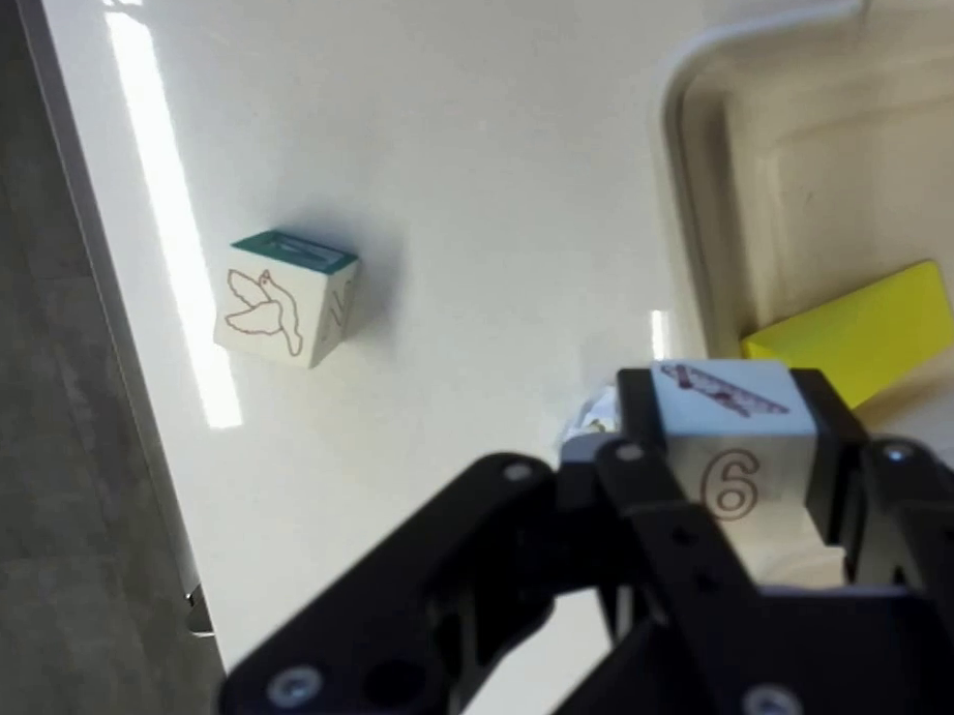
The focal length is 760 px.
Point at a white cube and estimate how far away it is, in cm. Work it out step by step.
Position in the image: (287, 278)
Endpoints: (217, 280), (348, 315)
Apparent span = sqrt((348 - 217)**2 + (315 - 280)**2) = 136 px
Actual span ~ 3.8 cm
Depth = focal length * actual span / apparent span = 760 * 3.8 / 136 = 21.2 cm
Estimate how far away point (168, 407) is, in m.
0.26
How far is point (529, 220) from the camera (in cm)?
23.9
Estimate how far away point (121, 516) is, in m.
1.37
